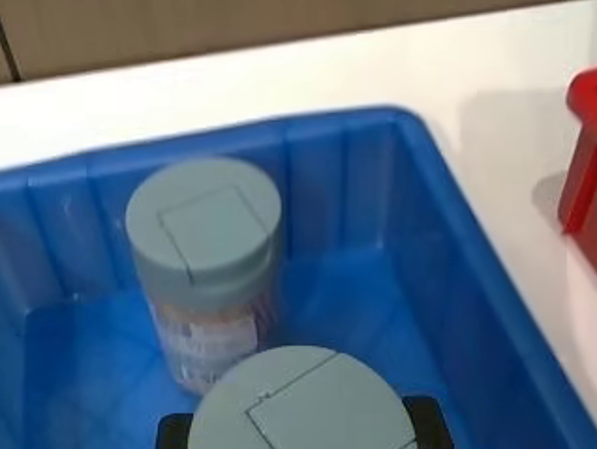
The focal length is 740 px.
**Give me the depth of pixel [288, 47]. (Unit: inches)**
about 17.5 inches

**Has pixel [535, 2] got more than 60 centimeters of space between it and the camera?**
no

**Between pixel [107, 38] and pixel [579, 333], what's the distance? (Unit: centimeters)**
about 29.4 centimeters

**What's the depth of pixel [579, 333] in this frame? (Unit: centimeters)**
about 30.1 centimeters

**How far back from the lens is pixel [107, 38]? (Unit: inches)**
about 16.5 inches

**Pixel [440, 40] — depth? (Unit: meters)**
about 0.446 meters

